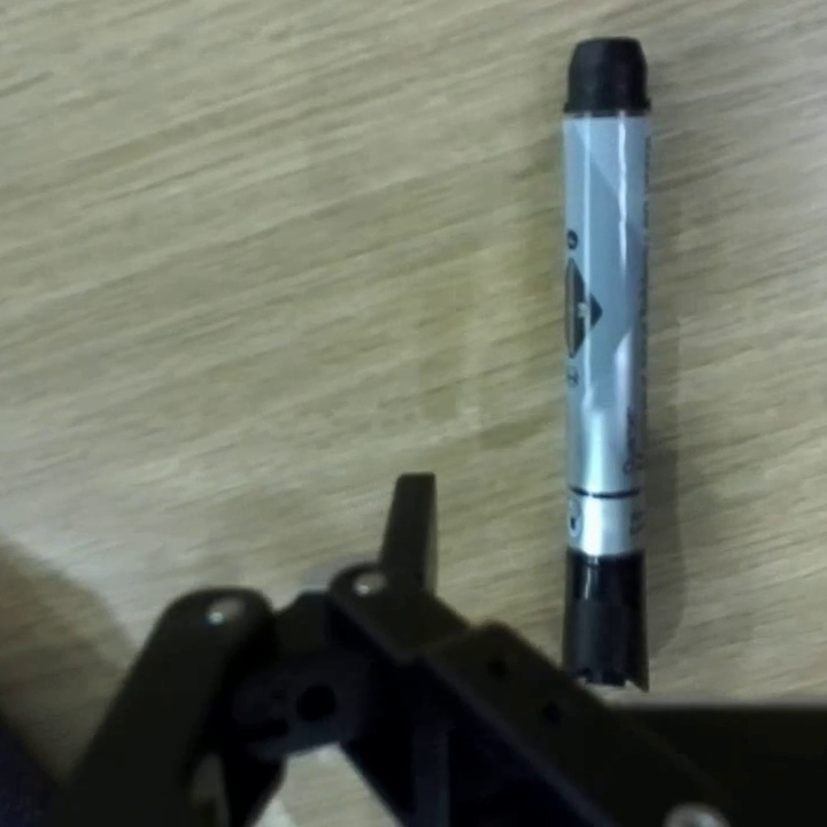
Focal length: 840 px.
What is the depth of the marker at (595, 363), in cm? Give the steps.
Actual size ≈ 1.5 cm
Endpoints: (567, 363), (645, 363)
Size in pixels = 645 - 567 = 78 px
Depth = focal length * actual size / size in pixels = 840 * 1.5 / 78 = 16.2 cm
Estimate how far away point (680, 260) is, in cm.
17.0
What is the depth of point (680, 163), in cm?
16.4
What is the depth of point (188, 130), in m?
0.159
